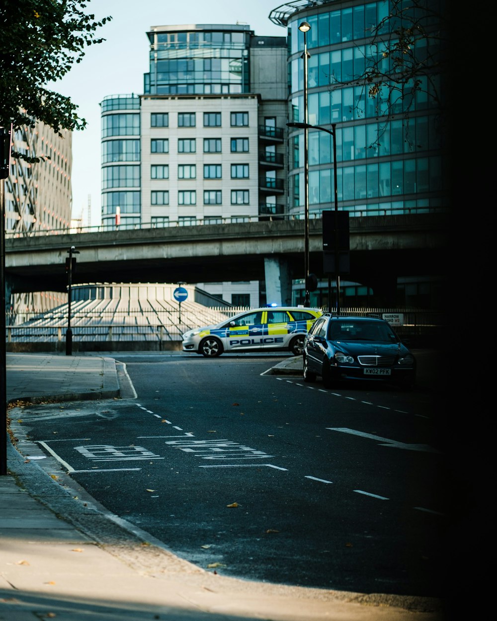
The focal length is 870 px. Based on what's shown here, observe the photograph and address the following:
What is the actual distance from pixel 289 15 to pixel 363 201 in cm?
1915

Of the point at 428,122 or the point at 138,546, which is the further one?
the point at 138,546

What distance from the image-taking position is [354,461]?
28.7 feet

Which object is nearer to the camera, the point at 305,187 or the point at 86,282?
the point at 305,187

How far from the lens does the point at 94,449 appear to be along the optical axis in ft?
32.8

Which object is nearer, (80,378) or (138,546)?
(138,546)

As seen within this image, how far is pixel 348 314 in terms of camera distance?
44.0 meters

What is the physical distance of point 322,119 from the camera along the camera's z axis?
6925 cm

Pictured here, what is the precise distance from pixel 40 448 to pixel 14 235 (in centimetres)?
5757

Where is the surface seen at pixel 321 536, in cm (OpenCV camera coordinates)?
(45, 140, 538)

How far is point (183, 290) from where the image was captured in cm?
4297

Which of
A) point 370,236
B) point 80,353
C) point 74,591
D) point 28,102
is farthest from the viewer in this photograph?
point 370,236

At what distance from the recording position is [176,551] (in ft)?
16.5

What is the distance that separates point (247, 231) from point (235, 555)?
48814 millimetres

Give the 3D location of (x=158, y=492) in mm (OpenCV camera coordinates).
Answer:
(-736, 1495, 7152)

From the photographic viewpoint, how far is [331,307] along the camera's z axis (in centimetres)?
3931

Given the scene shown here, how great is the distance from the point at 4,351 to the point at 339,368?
445 inches

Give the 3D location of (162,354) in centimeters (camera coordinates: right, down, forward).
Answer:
(-362, 185, 3656)

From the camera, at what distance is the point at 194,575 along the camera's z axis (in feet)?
14.3

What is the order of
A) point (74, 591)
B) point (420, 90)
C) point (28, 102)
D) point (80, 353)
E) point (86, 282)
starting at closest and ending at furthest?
point (74, 591)
point (420, 90)
point (28, 102)
point (80, 353)
point (86, 282)

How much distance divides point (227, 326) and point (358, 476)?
2427cm

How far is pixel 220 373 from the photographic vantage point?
23469mm

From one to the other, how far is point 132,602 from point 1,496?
10.8 feet
